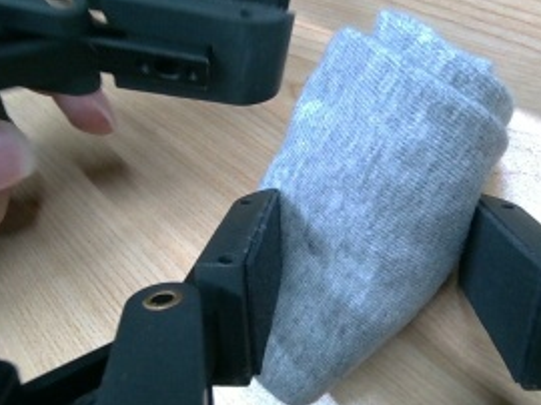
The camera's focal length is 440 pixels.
Tell me how wide the plain grey knit sock at pixel (383, 183) is. Spell it out.
four centimetres
The length of the plain grey knit sock at pixel (383, 183) is what? Spell it out.
eight centimetres
From this vantage point, how far off is the plain grey knit sock at pixel (383, 183)? Spell it out.
eight centimetres
